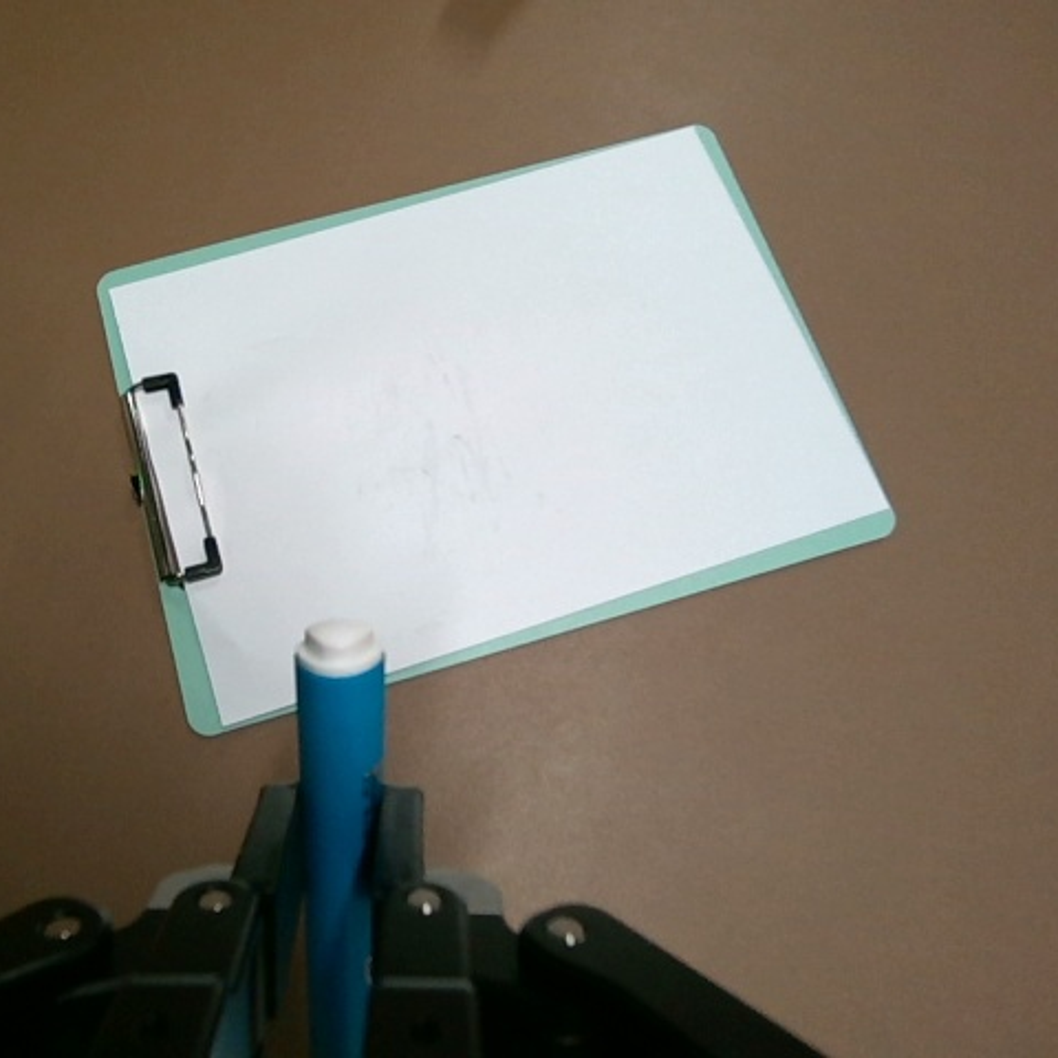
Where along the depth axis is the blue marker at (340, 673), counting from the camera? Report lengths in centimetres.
About 14.9 centimetres from the camera.
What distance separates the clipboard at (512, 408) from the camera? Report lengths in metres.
The depth is 0.380 metres.
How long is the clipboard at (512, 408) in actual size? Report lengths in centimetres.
Somewhere around 30.9 centimetres.
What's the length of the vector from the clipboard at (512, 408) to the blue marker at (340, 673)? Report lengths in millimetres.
Approximately 252 millimetres.
